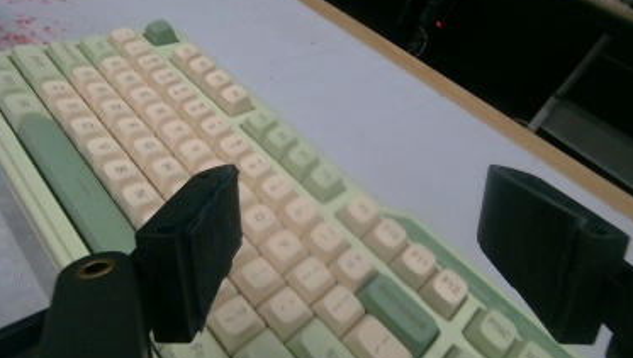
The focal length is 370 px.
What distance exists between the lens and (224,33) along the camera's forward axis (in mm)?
381

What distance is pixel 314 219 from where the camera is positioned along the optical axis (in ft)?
0.61

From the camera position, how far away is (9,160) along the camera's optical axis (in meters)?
0.18

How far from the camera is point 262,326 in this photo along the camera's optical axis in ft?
0.49

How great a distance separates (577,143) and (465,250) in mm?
1512

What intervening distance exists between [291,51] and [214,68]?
0.497ft

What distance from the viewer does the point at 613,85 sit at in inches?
49.95

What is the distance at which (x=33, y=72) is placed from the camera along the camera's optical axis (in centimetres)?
21.9

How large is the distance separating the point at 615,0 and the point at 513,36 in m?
0.49

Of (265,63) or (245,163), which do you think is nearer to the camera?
(245,163)

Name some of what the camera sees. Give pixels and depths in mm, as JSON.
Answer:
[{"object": "keys", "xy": [362, 199], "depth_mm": 199}]

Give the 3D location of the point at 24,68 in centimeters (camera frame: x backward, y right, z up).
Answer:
(-22.2, -17.2, 6.5)

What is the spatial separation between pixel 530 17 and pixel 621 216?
141.4 cm

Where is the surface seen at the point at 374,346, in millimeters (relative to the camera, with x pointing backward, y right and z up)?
(-149, 24, -68)

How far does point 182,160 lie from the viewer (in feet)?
0.66

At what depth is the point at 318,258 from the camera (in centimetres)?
17.6

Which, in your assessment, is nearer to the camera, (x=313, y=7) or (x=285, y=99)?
(x=285, y=99)

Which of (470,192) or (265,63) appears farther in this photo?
(265,63)
